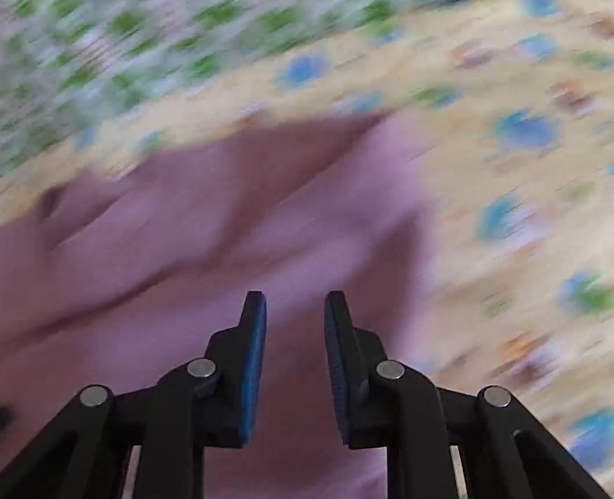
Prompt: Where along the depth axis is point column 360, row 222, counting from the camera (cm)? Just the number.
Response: 17.2

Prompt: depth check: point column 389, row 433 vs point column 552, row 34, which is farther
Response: point column 552, row 34

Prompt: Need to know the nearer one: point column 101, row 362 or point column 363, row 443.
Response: point column 363, row 443

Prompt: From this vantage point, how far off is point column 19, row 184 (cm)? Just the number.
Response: 32.2

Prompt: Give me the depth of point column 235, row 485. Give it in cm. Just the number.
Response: 14.6

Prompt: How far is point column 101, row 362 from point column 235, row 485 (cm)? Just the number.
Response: 12.4

